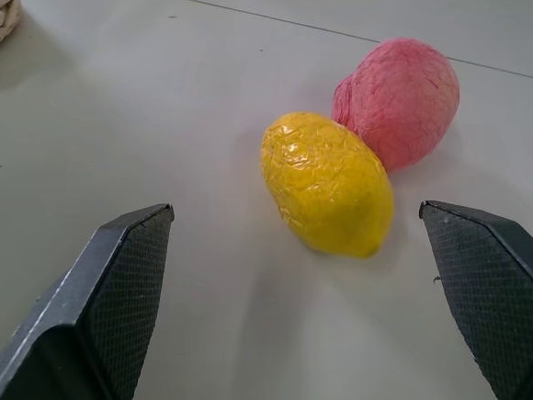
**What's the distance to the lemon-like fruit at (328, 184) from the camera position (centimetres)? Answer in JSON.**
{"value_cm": 13.2}

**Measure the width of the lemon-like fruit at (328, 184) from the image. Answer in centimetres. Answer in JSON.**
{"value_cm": 4.4}

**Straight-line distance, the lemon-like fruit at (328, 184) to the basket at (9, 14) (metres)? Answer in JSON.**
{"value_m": 0.257}

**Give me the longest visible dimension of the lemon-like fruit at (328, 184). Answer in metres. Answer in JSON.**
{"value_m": 0.066}

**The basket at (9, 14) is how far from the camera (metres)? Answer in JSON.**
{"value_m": 0.245}

